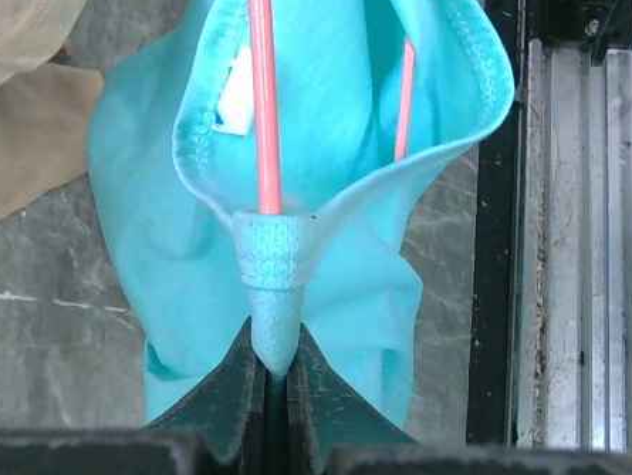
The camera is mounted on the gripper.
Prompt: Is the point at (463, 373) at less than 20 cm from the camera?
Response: No.

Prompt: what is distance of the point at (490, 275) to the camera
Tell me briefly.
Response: In this image, the depth of the point at (490, 275) is roughly 42.7 cm.

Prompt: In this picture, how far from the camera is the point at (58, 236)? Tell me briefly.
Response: The point at (58, 236) has a depth from the camera of 43.6 cm.

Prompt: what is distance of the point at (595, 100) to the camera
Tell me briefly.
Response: The distance between the lens and the point at (595, 100) is 46.1 cm.

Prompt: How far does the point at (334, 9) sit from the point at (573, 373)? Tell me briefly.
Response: From the point at (573, 373) to the point at (334, 9) it is 32.5 cm.

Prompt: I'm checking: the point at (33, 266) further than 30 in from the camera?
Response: No.

